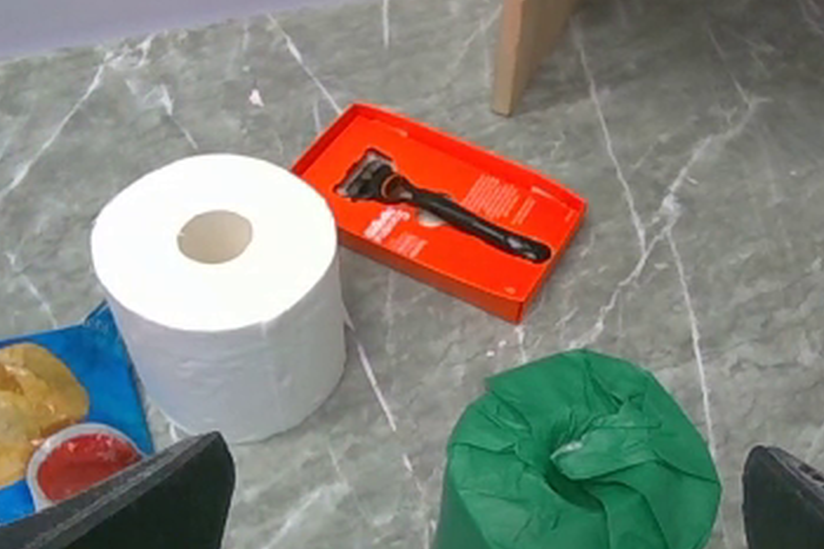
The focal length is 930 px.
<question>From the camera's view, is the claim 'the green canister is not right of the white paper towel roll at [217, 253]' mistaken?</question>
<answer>yes</answer>
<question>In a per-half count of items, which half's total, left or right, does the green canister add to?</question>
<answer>right</answer>
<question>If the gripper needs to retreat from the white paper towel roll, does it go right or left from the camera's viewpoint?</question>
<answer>right</answer>
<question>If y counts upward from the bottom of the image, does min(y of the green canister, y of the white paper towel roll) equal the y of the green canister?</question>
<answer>yes</answer>
